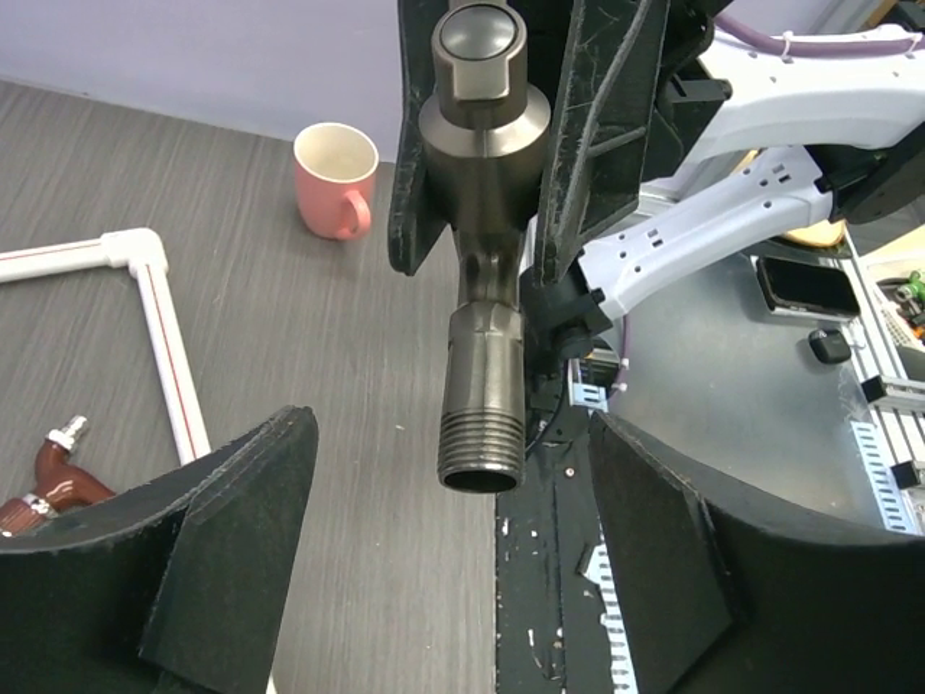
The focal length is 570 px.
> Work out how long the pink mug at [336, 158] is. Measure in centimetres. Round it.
12
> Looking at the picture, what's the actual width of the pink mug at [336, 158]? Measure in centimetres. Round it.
8
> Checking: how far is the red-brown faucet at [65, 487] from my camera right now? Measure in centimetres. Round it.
43
